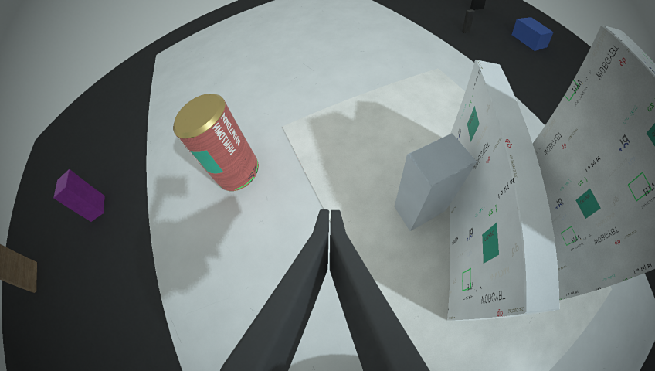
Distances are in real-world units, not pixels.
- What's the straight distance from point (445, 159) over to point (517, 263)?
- 105 mm.
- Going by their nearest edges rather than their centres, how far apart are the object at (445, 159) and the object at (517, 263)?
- 6 mm.
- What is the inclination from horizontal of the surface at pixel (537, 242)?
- 0°.
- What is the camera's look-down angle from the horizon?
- 60°.
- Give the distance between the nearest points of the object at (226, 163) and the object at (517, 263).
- 250 mm.
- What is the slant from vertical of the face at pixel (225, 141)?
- 0°.
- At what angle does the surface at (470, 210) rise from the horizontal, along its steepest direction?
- 90°.
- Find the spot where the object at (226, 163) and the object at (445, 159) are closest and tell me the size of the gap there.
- 183 mm.
